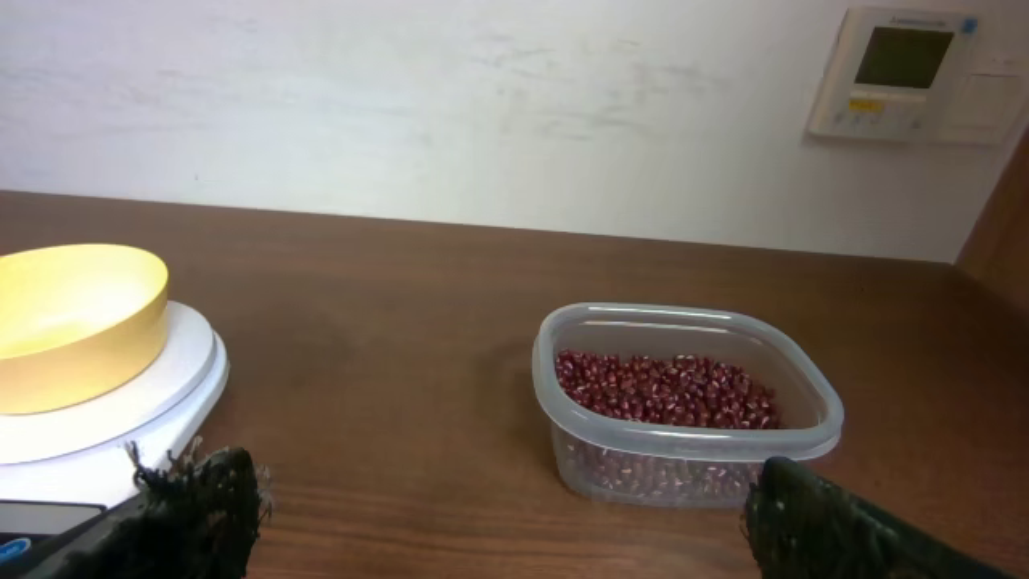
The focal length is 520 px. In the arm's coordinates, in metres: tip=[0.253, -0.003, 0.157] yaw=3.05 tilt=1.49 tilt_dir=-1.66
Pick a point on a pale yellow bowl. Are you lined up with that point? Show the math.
Pale yellow bowl: at (84, 291)
Going straight down, the gripper lands: below the image
Offset right in the image: about -0.269 m
Offset up in the image: about 0.220 m
Image right, in the arm's axes = (cos(yaw), sin(yaw)) = (cos(3.05), sin(3.05)) = (-0.996, 0.091)
Image up, in the arm's axes = (-sin(yaw), cos(yaw)) = (-0.091, -0.996)
Move = offset right * image right + offset up * image up = -0.269 * (-0.996, 0.091) + 0.220 * (-0.091, -0.996) = (0.248, -0.244) m
New position = tip + move = (0.253, -0.003) + (0.248, -0.244) = (0.501, -0.247) m
Length of the move = sqrt(0.248^2 + (-0.244)^2) = 0.348 m
Lined up (within 0.02 m)? 0.348 >= 0.02, so no
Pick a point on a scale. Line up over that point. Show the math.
Scale: at (66, 465)
Going straight down, the gripper lands: below the image
Offset right in the image: about -0.217 m
Offset up in the image: about 0.117 m
Image right, in the arm's axes = (cos(yaw), sin(yaw)) = (cos(3.05), sin(3.05)) = (-0.996, 0.091)
Image up, in the arm's axes = (-sin(yaw), cos(yaw)) = (-0.091, -0.996)
Move = offset right * image right + offset up * image up = -0.217 * (-0.996, 0.091) + 0.117 * (-0.091, -0.996) = (0.205, -0.136) m
New position = tip + move = (0.253, -0.003) + (0.205, -0.136) = (0.458, -0.139) m
Length of the move = sqrt(0.205^2 + (-0.136)^2) = 0.246 m
Lined up before moving (within 0.02 m)? 0.246 >= 0.02, so no
